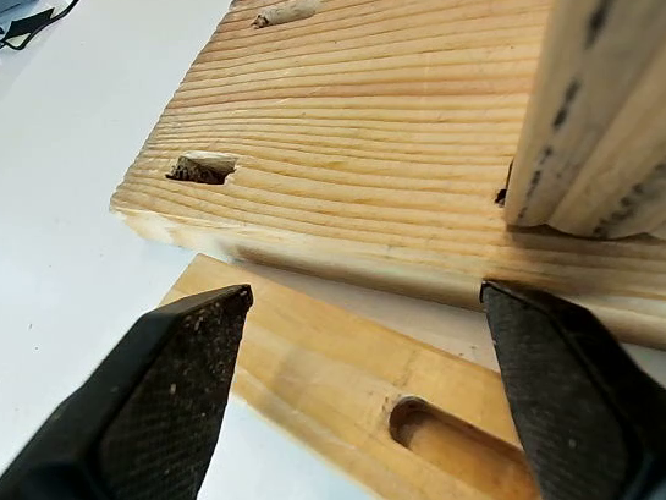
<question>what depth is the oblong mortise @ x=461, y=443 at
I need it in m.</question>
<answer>0.089</answer>
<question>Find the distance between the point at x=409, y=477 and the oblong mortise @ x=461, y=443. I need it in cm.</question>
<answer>1.5</answer>
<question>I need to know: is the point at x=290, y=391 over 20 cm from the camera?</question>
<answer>No.</answer>
